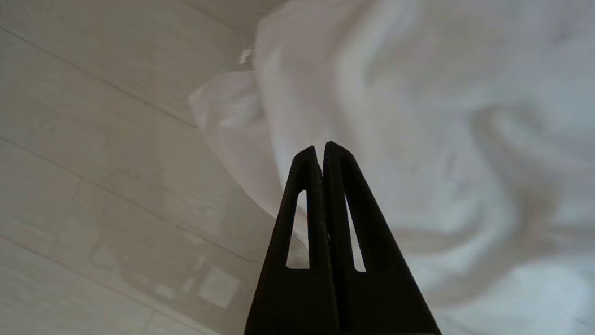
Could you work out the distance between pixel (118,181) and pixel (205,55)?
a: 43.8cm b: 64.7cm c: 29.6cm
c
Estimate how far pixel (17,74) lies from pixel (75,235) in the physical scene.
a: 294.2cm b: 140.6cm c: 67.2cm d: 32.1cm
d
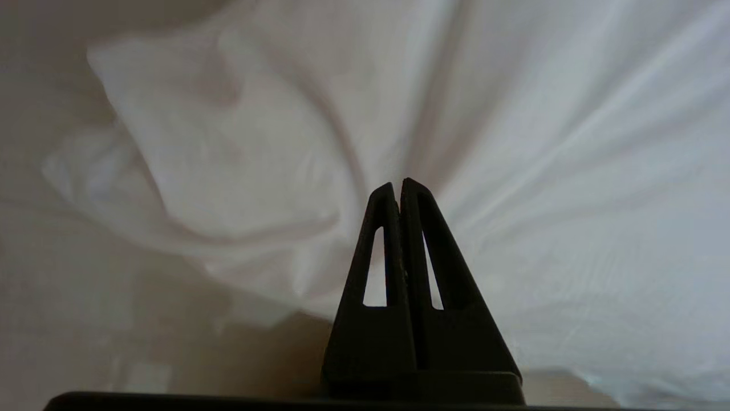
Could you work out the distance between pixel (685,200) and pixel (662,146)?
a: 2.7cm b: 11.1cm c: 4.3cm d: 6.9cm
c
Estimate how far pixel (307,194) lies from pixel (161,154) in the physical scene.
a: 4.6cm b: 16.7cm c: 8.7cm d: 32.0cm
c
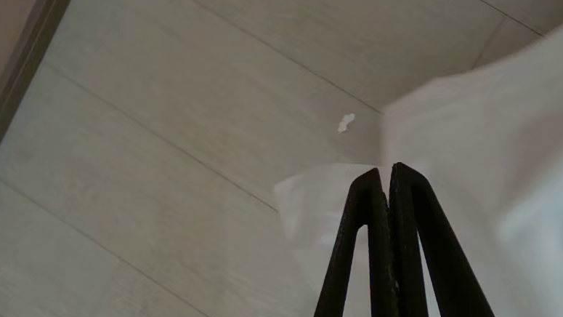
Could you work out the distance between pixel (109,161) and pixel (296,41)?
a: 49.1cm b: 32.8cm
b
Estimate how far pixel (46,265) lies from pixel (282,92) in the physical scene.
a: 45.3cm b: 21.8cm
a
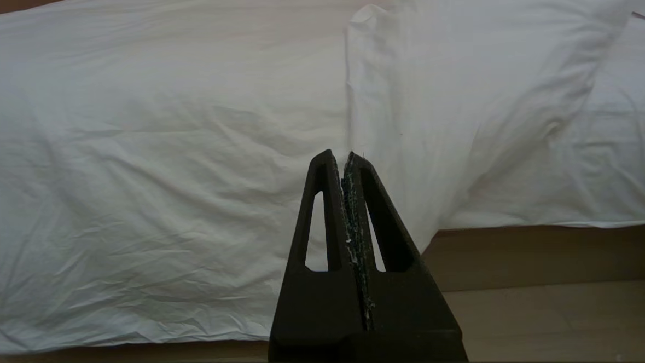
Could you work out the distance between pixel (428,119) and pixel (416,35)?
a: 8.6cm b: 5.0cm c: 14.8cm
c
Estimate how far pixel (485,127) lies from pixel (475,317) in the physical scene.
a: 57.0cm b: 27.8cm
a
